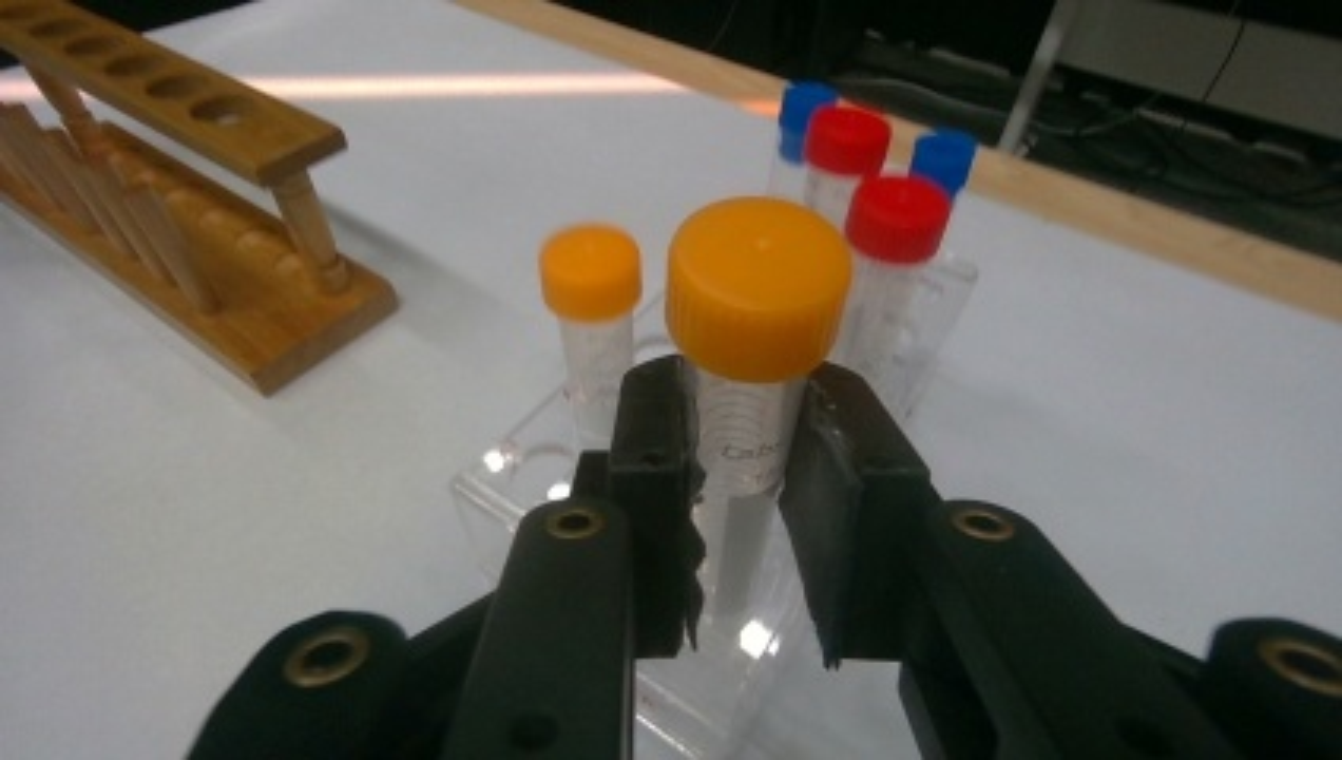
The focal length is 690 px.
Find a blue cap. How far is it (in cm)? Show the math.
Location: (944, 150)
Edge pixels: (916, 151), (971, 167)
Size in pixels = sqrt((971 - 916)^2 + (167 - 151)^2) = 57 px
Actual size: about 1.5 cm
Depth = focal length * actual size / size in pixels = 690 * 1.5 / 57 = 18.2 cm
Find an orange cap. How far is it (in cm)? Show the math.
Location: (758, 267)
Edge pixels: (752, 382), (763, 198)
Size in pixels = sqrt((763 - 752)^2 + (382 - 198)^2) = 184 px
Actual size: about 1.9 cm
Depth = focal length * actual size / size in pixels = 690 * 1.9 / 184 = 7.1 cm
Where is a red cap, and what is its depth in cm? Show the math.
Location: (900, 204)
Edge pixels: (846, 221), (944, 221)
Size in pixels = 944 - 846 = 98 px
Actual size: about 2.0 cm
Depth = focal length * actual size / size in pixels = 690 * 2.0 / 98 = 14.1 cm
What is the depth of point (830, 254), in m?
0.07
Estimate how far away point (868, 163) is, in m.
0.17
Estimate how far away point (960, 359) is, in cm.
29.6
